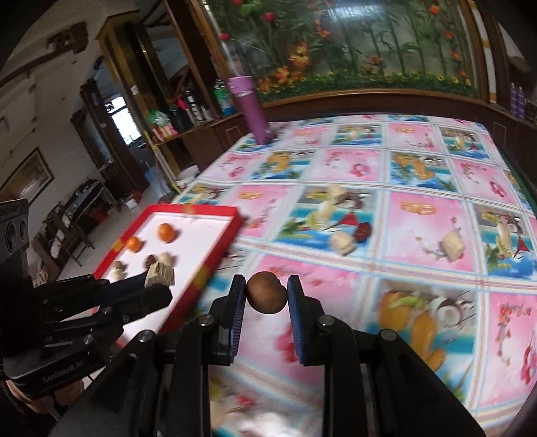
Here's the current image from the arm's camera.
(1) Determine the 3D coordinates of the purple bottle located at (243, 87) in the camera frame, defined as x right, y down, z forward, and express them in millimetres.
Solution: (-61, -377, 464)
